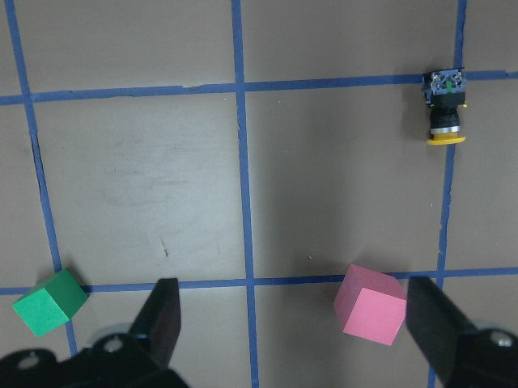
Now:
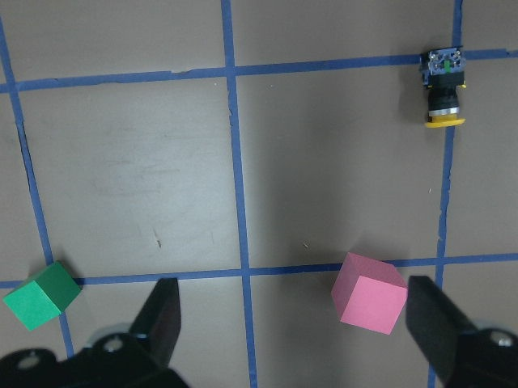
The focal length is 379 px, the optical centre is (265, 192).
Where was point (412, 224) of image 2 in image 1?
[413, 237]
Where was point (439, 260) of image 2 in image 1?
[439, 273]
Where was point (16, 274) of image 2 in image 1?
[24, 280]
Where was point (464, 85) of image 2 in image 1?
[465, 104]
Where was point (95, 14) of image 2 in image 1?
[111, 31]
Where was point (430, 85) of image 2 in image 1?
[432, 104]
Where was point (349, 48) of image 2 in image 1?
[354, 67]
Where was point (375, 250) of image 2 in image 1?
[377, 262]
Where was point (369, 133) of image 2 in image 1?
[373, 149]
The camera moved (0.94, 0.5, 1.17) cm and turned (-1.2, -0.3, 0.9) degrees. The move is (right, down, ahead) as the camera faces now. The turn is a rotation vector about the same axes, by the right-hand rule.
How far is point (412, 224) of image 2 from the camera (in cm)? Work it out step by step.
Same point in image 1: (413, 237)
Lens distortion: small
Corrected for the turn = (413, 237) rotated by (1.2, 0.3, -0.9) degrees = (416, 227)
Disparity in x = 416 - 412 = 4 px, too small to triangulate
Depth by eye ≈ 44.4 cm
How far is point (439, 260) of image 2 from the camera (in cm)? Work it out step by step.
Same point in image 1: (439, 273)
Lens distortion: small
Corrected for the turn = (439, 273) rotated by (1.2, 0.3, -0.9) degrees = (442, 262)
Disparity in x = 442 - 439 = 3 px, too small to triangulate
Depth by eye ≈ 45.6 cm
